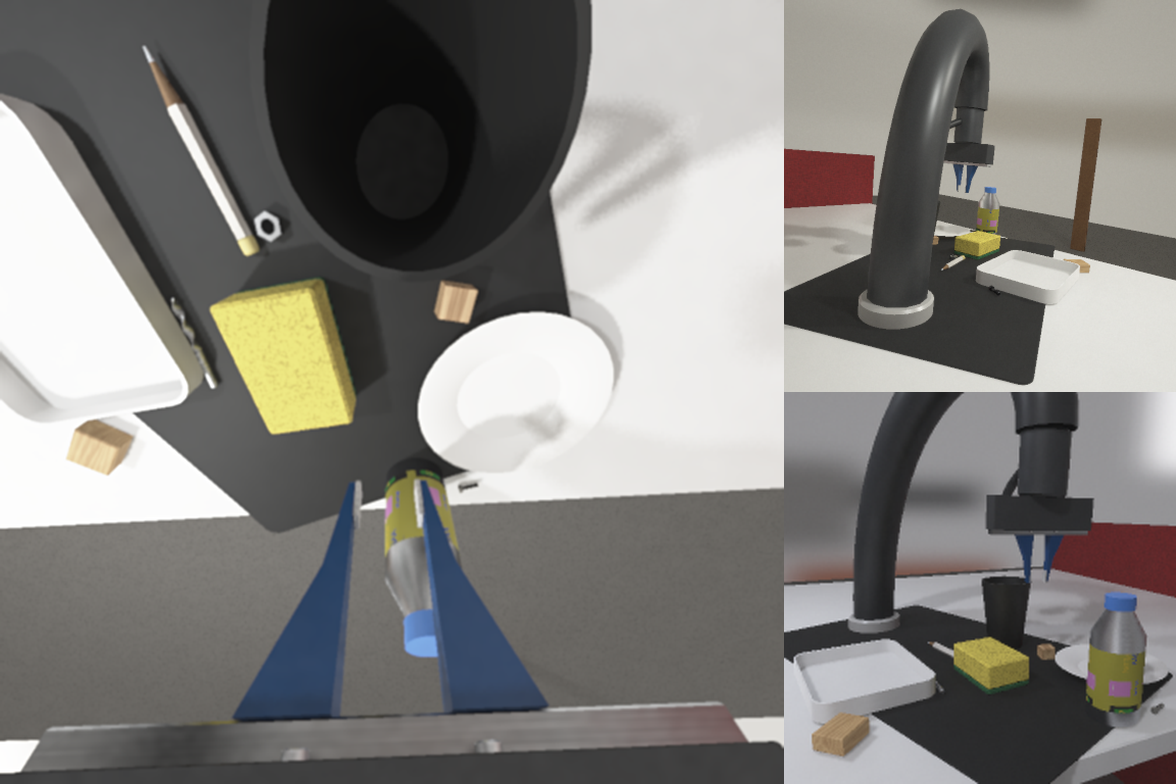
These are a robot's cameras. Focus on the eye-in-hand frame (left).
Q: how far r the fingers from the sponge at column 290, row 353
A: 10.4 cm
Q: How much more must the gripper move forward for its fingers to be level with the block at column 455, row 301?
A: 10.5 cm
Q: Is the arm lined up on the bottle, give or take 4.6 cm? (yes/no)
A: No
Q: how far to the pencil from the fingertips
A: 18.2 cm
